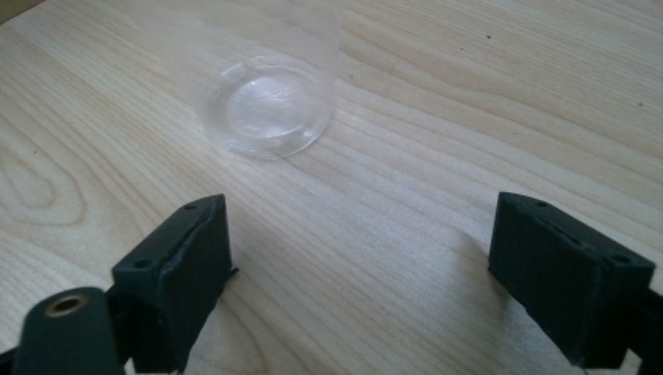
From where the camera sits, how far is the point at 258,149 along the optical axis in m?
0.119

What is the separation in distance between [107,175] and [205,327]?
6.5 cm

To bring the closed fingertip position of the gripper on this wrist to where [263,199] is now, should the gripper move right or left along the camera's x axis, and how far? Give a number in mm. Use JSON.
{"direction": "left", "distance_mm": 31}

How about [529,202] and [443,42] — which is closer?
[529,202]

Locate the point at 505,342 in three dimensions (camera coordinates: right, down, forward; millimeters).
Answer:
(47, 42, 91)

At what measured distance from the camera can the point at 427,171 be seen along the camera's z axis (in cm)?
11.7

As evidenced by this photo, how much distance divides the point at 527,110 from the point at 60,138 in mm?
177

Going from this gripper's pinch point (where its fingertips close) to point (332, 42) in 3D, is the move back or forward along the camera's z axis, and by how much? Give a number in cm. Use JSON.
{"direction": "forward", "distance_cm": 3.5}

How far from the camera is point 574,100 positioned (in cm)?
13.3

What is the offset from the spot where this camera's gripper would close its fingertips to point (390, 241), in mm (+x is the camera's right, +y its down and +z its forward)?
(9, 8, -8)

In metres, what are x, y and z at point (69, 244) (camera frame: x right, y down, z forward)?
(-0.081, 0.017, 0.104)

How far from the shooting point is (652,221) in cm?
10.8

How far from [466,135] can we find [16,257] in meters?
0.153

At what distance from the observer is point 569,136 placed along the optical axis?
0.125m

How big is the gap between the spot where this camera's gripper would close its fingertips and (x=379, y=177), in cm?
1.5

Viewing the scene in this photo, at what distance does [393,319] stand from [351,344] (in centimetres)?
1.3

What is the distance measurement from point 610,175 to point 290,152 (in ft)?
0.366

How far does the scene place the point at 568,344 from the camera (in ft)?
0.212

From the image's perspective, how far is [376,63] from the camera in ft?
0.471

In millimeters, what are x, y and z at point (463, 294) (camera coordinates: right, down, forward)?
(38, 30, 97)

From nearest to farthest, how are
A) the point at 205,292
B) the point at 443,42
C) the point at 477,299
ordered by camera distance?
the point at 205,292, the point at 477,299, the point at 443,42

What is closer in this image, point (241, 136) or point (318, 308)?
point (318, 308)

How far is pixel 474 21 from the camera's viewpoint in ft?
0.517

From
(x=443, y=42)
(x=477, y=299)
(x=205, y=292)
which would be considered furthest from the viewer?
(x=443, y=42)

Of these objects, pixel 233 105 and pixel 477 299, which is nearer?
pixel 477 299

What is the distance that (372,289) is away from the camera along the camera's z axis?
9.8 cm

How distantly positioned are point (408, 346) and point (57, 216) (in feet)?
0.380
